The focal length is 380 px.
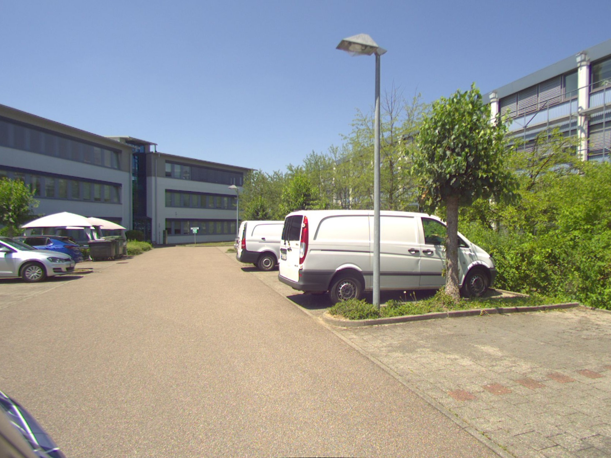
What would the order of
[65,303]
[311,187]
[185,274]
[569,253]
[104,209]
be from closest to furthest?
[569,253]
[65,303]
[185,274]
[311,187]
[104,209]

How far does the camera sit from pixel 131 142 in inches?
1606

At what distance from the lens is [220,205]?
5033 cm

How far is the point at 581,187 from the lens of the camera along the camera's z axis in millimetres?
9072

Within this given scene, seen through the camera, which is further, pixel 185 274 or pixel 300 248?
pixel 185 274

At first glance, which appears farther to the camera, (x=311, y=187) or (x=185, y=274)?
(x=311, y=187)

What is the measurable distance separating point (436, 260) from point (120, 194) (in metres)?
37.0

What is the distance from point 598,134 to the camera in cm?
1814

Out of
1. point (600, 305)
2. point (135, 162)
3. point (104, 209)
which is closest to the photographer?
point (600, 305)

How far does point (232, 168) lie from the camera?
5173 cm

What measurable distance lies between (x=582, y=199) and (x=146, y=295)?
11.1 metres

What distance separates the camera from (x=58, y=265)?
1251 centimetres

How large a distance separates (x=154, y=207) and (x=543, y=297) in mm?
40973

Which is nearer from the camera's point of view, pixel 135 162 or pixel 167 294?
pixel 167 294

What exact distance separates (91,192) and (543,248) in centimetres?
3575

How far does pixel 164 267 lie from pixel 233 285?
304 inches

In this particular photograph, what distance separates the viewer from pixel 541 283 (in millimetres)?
8670

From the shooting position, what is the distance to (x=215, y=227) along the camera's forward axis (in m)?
49.6

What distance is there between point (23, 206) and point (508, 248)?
16096 millimetres

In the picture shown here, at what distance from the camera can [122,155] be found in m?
38.2

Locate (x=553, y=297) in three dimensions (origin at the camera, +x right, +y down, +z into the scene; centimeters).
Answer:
(565, 150, 842)

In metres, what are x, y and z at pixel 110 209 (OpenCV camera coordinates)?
(-18.22, -1.79, 36.66)

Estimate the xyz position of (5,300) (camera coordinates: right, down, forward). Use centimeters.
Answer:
(-690, 161, 911)
